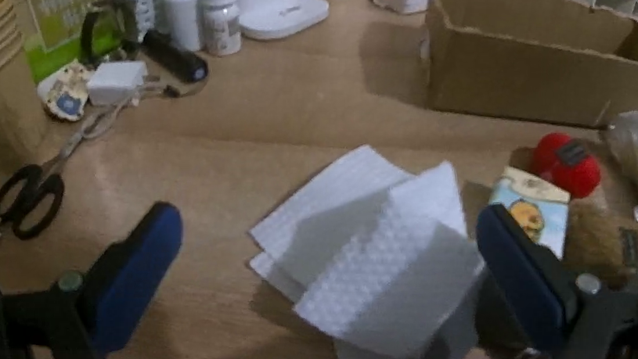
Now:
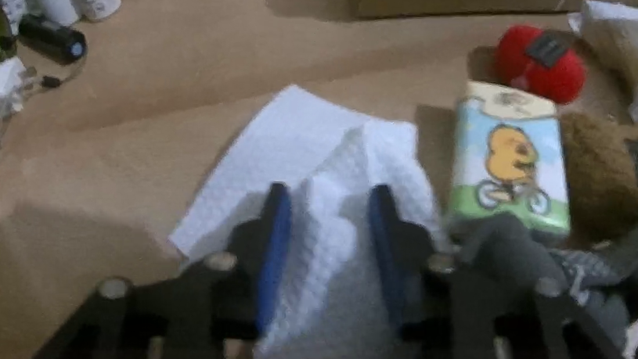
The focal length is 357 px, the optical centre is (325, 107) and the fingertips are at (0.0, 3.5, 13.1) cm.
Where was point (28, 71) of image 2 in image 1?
[150, 76]
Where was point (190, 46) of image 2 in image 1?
[295, 97]
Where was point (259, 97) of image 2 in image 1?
[343, 149]
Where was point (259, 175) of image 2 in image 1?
[332, 200]
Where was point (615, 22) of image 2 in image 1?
out of view
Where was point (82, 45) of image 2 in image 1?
[205, 71]
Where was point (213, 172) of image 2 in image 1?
[296, 192]
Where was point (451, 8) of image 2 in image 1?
[508, 113]
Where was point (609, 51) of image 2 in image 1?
[629, 163]
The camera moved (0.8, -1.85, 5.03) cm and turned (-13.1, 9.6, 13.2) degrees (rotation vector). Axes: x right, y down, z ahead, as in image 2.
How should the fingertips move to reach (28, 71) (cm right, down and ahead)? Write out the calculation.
In image 1: (150, 76)
Lens distortion: too large to triangulate
Depth by eye ≈ 17.1 cm
Right of the camera ≈ -19.4 cm
Down from the camera ≈ -2.4 cm
From the fingertips = (right, down, depth) − fingertips = (-19.4, -2.4, 17.1) − (0.0, 3.5, 13.1) = (-19.4, -5.9, 4.0) cm
Between the fingers? no
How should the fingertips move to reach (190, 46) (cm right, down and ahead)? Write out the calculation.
In image 1: (295, 97)
Lens distortion: too large to triangulate
Depth by eye ≈ 19.5 cm
Right of the camera ≈ -7.9 cm
Down from the camera ≈ -3.6 cm
From the fingertips = (right, down, depth) − fingertips = (-7.9, -3.6, 19.5) − (0.0, 3.5, 13.1) = (-7.9, -7.1, 6.4) cm
Between the fingers? no
